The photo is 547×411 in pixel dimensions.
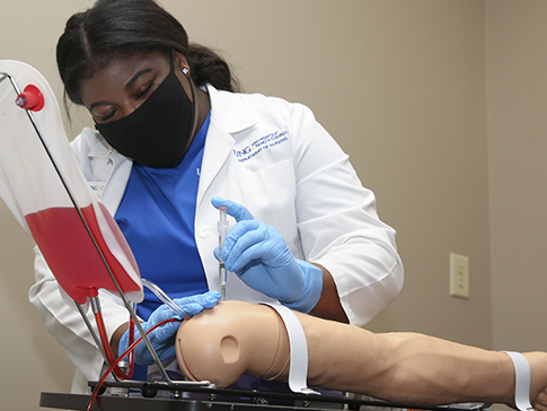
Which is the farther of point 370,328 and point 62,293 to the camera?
point 370,328

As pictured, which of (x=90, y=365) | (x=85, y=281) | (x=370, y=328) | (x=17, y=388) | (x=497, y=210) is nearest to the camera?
(x=85, y=281)

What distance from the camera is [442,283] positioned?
223 cm

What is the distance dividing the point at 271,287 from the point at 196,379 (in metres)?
0.26

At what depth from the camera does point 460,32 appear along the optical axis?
8.20 ft

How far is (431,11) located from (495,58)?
363mm

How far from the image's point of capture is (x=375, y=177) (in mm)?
2120

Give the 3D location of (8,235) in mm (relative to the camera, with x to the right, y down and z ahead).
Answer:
(-649, 73, 1479)

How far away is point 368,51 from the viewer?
219cm

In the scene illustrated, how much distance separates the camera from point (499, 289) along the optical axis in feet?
7.87

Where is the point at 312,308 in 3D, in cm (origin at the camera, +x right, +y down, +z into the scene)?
(7, 18, 106)

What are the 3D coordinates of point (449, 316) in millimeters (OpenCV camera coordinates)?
(648, 409, 2238)

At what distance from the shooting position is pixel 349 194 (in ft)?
4.10

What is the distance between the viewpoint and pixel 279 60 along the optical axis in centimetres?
195

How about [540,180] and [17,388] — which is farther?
[540,180]

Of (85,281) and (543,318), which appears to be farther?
(543,318)

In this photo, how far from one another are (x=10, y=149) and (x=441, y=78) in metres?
1.99

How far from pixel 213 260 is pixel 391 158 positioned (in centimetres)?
119

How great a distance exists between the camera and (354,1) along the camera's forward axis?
2.17 m

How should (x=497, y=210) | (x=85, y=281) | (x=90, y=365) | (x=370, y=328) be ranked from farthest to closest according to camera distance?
1. (x=497, y=210)
2. (x=370, y=328)
3. (x=90, y=365)
4. (x=85, y=281)

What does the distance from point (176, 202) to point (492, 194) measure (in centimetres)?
164

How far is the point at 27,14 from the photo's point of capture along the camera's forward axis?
5.09 feet

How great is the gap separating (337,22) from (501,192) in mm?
965
